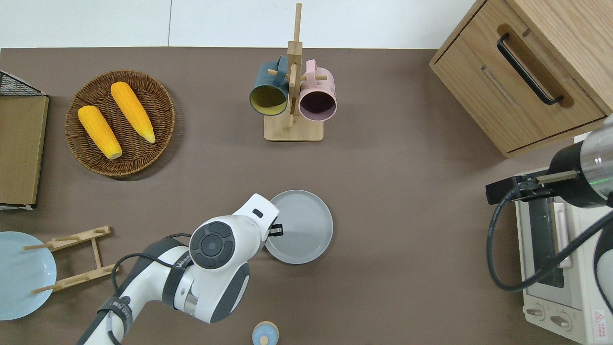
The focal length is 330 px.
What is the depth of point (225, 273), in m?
0.510
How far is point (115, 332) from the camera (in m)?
0.449
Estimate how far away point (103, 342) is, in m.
0.422
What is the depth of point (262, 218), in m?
0.641
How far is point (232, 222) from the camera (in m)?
0.526
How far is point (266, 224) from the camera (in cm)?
64.0
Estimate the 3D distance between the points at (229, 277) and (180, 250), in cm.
10.4
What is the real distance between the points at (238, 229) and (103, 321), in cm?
21.5
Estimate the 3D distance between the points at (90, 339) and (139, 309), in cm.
9.0
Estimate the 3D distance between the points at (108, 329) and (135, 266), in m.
0.107
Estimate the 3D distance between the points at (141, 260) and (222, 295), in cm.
14.3
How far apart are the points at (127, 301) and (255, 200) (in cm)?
27.0
